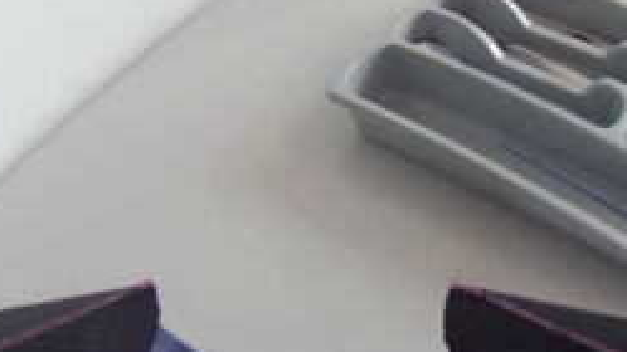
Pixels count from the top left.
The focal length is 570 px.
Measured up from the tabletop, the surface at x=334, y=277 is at 0.000 m.
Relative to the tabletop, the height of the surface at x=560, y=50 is 0.017 m.
